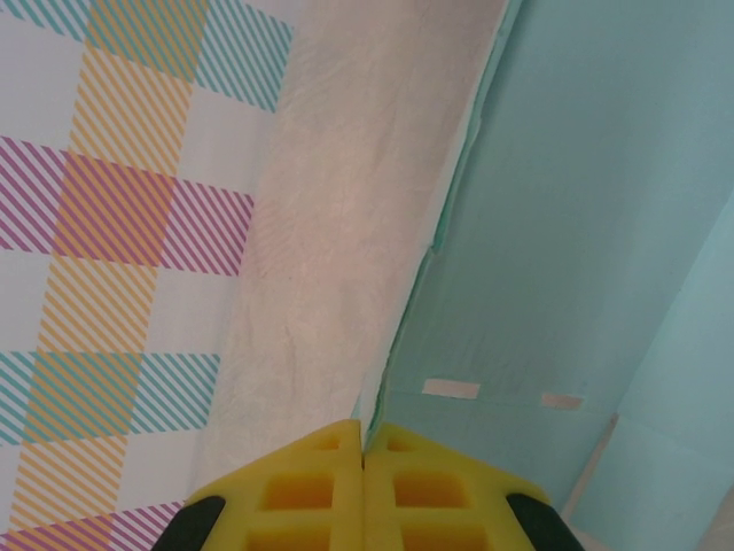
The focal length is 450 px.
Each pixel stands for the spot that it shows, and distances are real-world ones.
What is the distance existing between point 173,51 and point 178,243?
17.5 centimetres

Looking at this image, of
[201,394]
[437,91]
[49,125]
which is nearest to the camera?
[437,91]

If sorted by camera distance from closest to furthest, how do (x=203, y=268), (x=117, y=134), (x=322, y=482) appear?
(x=322, y=482)
(x=117, y=134)
(x=203, y=268)

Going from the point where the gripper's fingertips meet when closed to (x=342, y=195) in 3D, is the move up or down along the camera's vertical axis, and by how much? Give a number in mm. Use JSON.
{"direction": "up", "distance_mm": 97}

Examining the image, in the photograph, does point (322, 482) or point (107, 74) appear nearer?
point (322, 482)

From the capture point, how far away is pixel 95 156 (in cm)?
38.3

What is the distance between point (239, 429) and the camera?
0.434 meters

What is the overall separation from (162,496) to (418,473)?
1.715ft

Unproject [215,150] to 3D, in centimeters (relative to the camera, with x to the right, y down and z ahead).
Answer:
(-14.2, -12.3, 43.9)

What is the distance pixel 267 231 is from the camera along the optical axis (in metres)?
0.432

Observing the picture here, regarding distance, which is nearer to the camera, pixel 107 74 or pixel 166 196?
pixel 107 74

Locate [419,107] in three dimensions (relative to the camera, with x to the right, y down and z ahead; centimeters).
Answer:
(3.8, -10.9, 28.9)

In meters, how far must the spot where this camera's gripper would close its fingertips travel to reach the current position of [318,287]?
0.267

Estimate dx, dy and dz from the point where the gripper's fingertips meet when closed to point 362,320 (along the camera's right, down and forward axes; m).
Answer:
(0.001, -0.005, 0.216)

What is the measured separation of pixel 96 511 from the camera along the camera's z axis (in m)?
0.454

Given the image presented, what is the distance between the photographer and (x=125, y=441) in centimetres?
45.5

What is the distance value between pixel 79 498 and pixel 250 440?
192 mm

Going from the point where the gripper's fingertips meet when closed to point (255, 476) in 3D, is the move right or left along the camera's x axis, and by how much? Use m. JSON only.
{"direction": "left", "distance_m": 0.017}

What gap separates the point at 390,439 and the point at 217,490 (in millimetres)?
31

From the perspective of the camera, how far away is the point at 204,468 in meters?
0.487

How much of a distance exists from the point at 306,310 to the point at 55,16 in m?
0.301

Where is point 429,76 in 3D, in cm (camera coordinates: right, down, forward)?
(4.4, -12.7, 28.5)

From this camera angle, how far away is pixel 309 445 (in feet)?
0.259

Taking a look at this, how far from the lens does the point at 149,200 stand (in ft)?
1.363

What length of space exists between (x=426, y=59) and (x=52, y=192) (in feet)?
1.043

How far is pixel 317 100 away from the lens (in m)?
0.390

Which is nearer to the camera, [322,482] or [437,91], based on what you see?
[322,482]
